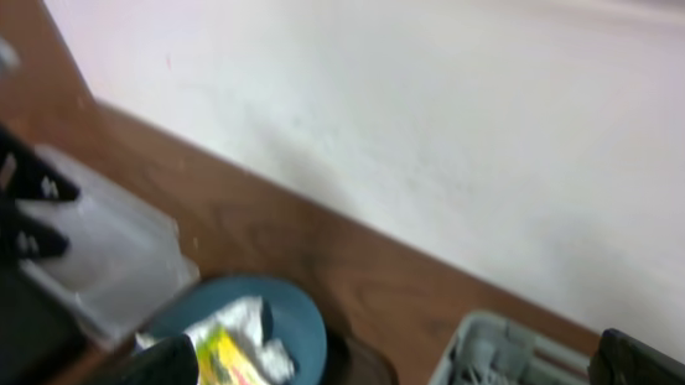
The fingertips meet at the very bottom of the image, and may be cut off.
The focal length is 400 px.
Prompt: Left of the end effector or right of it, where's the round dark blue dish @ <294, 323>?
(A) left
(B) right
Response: (A) left

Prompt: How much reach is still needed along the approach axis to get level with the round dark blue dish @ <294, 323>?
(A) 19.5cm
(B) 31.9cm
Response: (B) 31.9cm

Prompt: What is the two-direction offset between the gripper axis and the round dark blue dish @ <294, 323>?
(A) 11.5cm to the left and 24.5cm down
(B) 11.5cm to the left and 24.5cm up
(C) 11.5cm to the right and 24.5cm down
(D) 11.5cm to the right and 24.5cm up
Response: (A) 11.5cm to the left and 24.5cm down

